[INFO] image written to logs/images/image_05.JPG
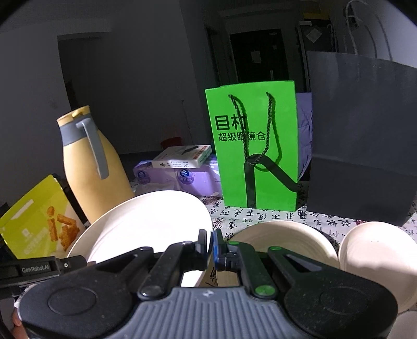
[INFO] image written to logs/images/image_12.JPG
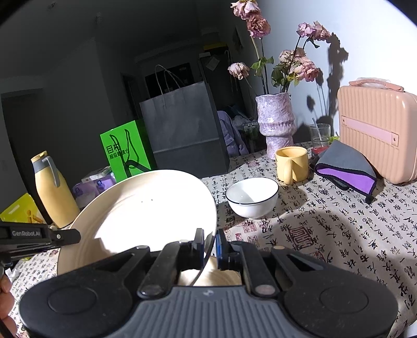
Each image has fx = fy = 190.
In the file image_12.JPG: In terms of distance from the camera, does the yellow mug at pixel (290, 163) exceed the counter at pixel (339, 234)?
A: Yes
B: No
A: Yes
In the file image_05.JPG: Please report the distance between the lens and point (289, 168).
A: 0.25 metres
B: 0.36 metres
B: 0.36 metres
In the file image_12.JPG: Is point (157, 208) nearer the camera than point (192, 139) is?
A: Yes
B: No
A: Yes
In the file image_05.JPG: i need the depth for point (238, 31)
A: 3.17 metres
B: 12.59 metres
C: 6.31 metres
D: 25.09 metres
A: 3.17 metres
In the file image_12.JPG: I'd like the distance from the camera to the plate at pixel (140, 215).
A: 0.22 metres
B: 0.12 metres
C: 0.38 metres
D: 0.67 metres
A: 0.22 metres
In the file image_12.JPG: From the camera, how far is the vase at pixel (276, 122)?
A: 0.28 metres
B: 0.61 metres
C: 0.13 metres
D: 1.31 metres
B: 0.61 metres
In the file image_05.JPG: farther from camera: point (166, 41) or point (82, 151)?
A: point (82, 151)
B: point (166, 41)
B: point (166, 41)
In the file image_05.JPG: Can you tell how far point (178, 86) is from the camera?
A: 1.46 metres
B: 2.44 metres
B: 2.44 metres
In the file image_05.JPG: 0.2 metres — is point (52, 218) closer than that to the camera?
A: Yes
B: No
B: No
